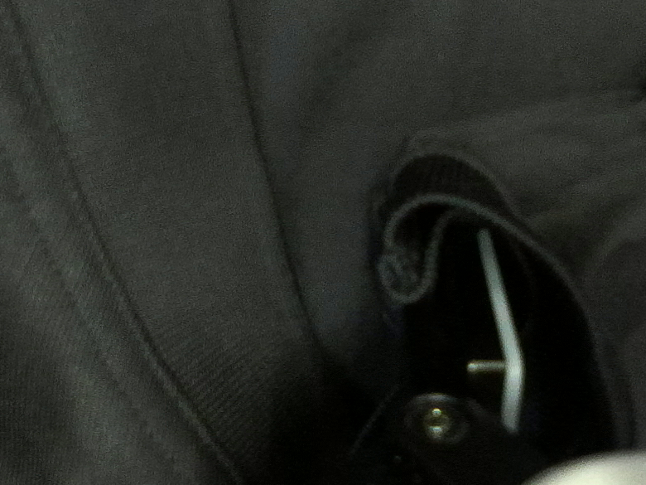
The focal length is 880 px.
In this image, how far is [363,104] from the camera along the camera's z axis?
5.70 inches

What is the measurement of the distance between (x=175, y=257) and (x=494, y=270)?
4.9 cm

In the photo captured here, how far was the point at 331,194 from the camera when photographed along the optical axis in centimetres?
14.9

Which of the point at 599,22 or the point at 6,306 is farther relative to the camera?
the point at 599,22

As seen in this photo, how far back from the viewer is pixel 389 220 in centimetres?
14.5

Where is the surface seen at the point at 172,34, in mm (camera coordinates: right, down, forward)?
(-21, -29, 124)

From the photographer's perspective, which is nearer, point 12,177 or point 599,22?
point 12,177

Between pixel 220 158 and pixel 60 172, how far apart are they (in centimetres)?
2.4

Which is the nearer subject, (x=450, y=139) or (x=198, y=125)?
(x=198, y=125)

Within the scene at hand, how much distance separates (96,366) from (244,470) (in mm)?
33

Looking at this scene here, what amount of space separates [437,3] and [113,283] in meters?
0.068

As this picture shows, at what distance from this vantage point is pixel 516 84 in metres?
0.155

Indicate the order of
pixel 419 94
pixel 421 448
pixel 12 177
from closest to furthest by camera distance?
pixel 421 448, pixel 12 177, pixel 419 94

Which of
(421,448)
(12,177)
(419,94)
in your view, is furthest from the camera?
(419,94)

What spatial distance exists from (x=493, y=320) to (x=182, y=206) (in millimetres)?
50

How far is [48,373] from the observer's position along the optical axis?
0.437 ft

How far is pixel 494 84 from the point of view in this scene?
15.3 cm

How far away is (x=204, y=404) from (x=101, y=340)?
22 mm

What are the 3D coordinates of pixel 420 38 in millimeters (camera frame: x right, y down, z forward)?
(16, -34, 144)

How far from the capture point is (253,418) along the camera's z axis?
5.95 inches

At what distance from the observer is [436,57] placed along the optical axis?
14.7cm

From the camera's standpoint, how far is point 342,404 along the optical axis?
161 millimetres

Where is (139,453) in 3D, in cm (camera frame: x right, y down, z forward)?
(-2.9, 3.4, 14.2)
